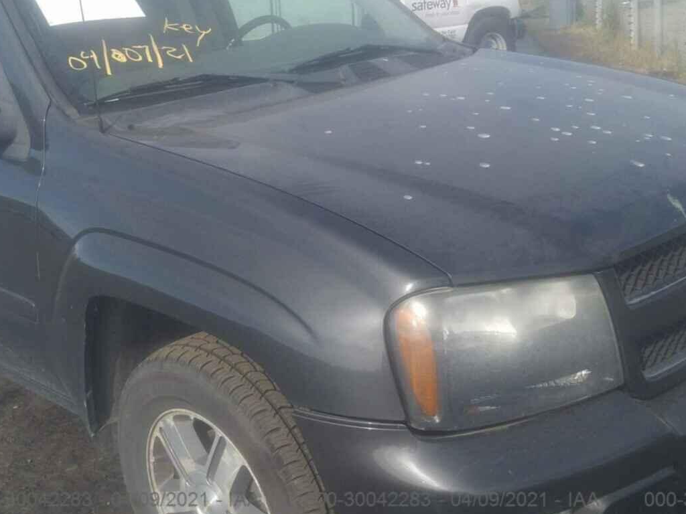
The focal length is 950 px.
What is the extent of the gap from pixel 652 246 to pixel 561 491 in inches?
23.1

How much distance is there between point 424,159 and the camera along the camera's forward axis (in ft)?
7.63

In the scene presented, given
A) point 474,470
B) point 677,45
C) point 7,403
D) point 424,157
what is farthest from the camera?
point 677,45

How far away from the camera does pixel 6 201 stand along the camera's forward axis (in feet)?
8.75

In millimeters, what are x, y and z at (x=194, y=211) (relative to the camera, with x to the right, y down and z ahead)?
(-345, -107, 2193)

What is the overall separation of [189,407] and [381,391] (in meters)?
0.58

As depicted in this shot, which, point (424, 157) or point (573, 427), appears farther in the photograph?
point (424, 157)

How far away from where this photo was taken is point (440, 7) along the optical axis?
36.8ft

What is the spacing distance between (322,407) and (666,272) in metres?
0.84

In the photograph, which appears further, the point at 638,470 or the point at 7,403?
the point at 7,403

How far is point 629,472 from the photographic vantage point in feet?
6.48

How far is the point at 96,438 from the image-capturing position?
128 inches

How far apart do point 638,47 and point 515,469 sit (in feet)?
37.0

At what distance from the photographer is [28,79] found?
2.67 metres

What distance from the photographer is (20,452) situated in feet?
11.5

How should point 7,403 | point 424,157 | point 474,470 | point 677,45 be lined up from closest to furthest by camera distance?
point 474,470
point 424,157
point 7,403
point 677,45

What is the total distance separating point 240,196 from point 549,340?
0.74 m

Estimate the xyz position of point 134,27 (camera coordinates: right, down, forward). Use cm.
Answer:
(-66, -73, 297)

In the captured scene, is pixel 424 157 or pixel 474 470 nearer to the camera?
pixel 474 470

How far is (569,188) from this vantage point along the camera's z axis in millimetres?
2205

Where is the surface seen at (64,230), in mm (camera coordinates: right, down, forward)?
(-738, -70, 2485)

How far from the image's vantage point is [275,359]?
6.64 ft

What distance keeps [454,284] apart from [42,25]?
160 cm
